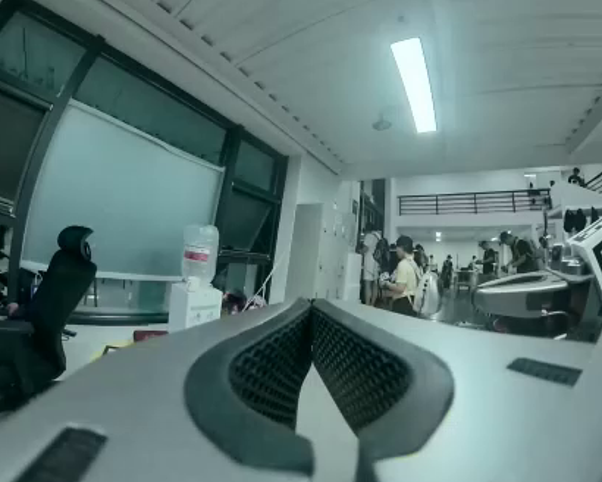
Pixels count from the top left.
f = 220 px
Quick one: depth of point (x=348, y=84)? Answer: 1.794m
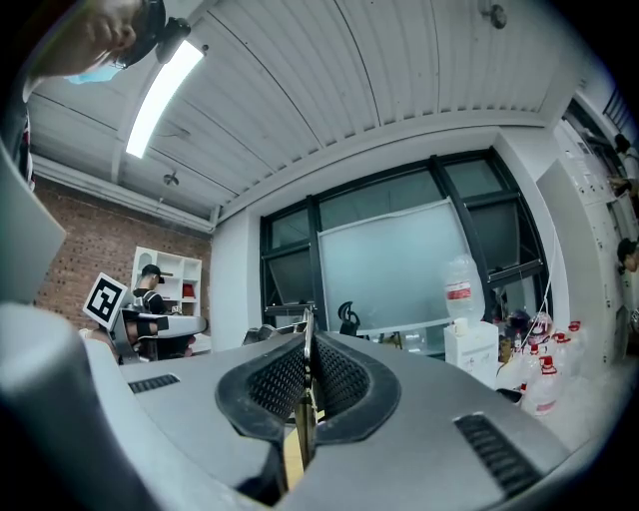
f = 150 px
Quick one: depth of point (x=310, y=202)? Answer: 1.972m
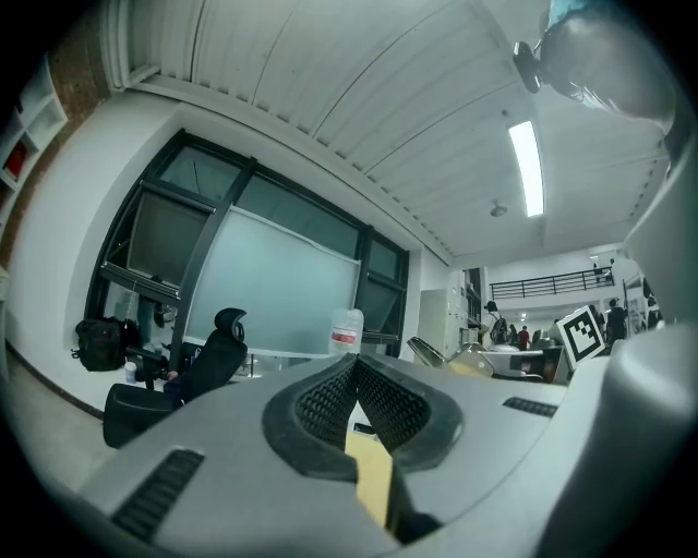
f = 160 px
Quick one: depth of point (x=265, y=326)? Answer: 1.403m
